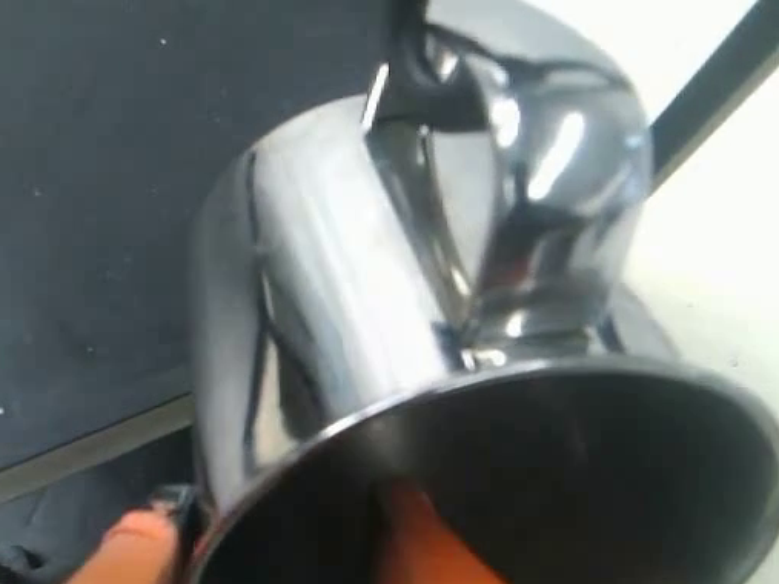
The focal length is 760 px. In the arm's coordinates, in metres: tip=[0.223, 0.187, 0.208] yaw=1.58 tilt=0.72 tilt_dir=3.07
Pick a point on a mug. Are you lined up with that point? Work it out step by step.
Mug: pixel (417, 306)
Spot straight below the gripper: (275, 553)
Gap right in the image ~ 0.009 m
Gap up in the image ~ 0.021 m
Image right, in the arm's axes = (cos(yaw), sin(yaw)) = (cos(1.58), sin(1.58)) = (-0.009, 1.000)
Image up, in the arm's axes = (-sin(yaw), cos(yaw)) = (-1.000, -0.009)
Move = gap right * image right + gap up * image up = 0.009 * (-0.009, 1.000) + 0.021 * (-1.000, -0.009) = (-0.021, 0.009) m
Goal = tip + move = (0.223, 0.187) + (-0.021, 0.009) = (0.202, 0.196) m
Distance to move = sqrt((-0.021)**2 + 0.009**2) = 0.023 m
Lined up (within 0.02 m)? 0.023 >= 0.02, so no
